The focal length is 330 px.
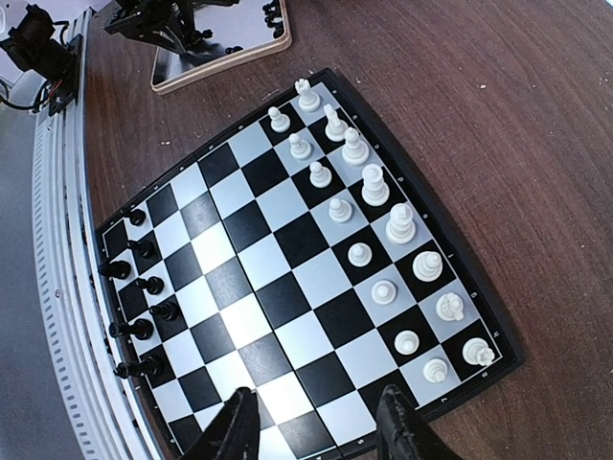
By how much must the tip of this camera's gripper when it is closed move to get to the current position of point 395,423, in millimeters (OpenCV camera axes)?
(20, -4, -20)

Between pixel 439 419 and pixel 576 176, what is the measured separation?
221 mm

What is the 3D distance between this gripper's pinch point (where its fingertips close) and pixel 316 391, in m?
0.125

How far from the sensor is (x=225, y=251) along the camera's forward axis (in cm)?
24.2

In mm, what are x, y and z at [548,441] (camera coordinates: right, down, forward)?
(181, 163, 165)

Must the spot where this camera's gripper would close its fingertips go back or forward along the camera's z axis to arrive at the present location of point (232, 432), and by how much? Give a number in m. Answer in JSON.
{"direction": "back", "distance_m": 0.026}

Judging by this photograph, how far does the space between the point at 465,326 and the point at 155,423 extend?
27.6 cm

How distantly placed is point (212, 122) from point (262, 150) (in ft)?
0.270

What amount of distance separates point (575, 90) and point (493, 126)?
11.1 cm

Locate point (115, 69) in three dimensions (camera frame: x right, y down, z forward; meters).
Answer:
(-0.284, -0.229, 0.374)

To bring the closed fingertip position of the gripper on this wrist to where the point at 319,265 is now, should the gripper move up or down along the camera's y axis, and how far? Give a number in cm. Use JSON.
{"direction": "up", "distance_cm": 2.8}

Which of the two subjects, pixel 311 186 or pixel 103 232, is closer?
pixel 311 186

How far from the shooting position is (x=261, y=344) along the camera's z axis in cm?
21.9

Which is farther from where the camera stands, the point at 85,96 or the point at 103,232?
the point at 85,96

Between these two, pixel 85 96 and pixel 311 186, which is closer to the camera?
pixel 311 186

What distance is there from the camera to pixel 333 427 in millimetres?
194

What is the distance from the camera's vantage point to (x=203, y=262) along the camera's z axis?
0.245 m

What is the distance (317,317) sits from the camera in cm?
21.5

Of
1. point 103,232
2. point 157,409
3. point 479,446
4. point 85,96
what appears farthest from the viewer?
point 85,96

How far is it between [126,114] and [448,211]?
0.368m

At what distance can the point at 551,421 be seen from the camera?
16.9 centimetres

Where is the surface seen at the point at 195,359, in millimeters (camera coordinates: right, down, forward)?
(-90, 102, 227)

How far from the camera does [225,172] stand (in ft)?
0.852

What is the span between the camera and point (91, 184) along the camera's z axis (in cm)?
32.5

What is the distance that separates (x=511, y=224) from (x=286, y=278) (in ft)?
0.566

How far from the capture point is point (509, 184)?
0.721ft

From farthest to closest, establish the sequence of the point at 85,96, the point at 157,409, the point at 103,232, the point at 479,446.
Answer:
the point at 85,96 → the point at 103,232 → the point at 157,409 → the point at 479,446
